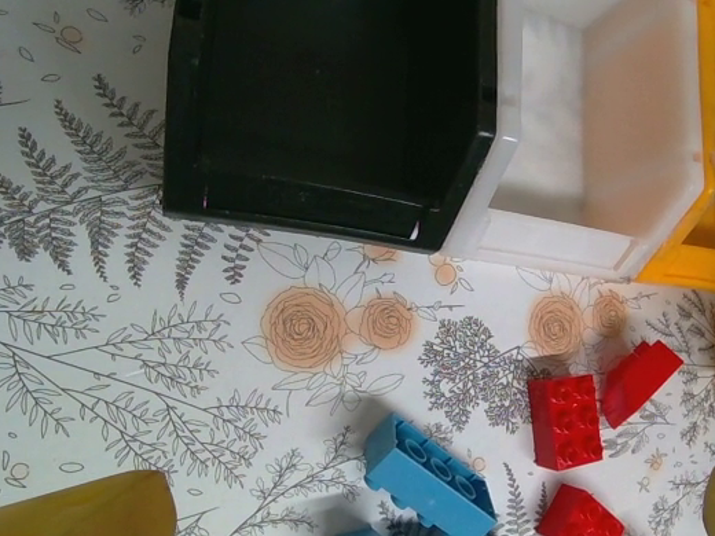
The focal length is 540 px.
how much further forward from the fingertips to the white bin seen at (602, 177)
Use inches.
About 9.8 inches, forward only.
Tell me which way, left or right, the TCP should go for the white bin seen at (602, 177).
Right, that's it.
